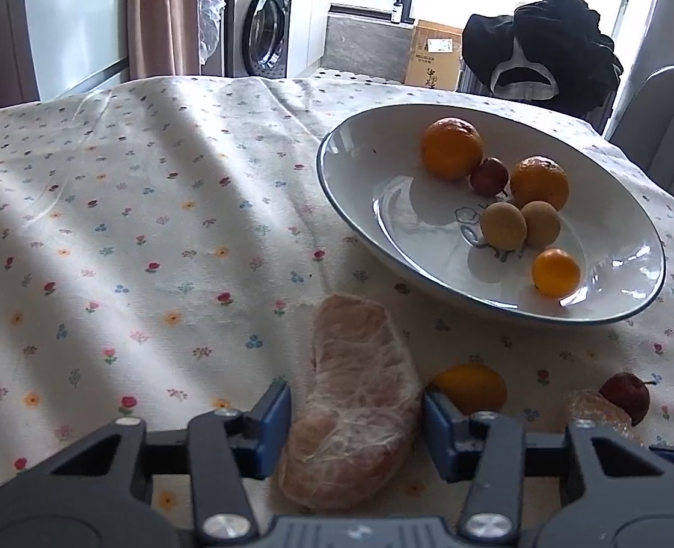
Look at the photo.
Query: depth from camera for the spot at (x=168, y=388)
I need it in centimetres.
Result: ~15.9 cm
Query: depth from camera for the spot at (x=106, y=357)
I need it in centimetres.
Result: ~15.9 cm
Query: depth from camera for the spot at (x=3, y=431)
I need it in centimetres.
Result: ~13.6 cm
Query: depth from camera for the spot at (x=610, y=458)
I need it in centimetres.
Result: ~7.4 cm
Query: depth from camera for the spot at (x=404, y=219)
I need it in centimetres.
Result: ~24.8 cm
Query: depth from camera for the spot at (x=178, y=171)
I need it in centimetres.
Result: ~27.8 cm
